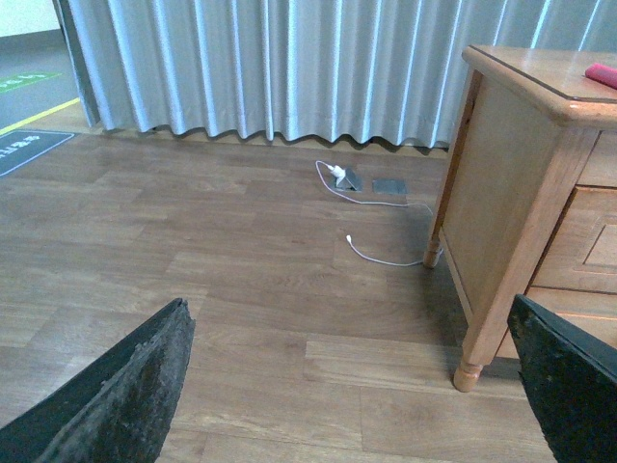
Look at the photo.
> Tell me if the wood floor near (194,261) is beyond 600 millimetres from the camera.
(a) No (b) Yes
b
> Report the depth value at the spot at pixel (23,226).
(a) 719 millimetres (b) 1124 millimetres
b
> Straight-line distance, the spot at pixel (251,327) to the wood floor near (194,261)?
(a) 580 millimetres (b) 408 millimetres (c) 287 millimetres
c
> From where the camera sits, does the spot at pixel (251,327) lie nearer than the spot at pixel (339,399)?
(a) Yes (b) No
b
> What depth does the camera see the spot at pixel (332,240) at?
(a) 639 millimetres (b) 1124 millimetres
b
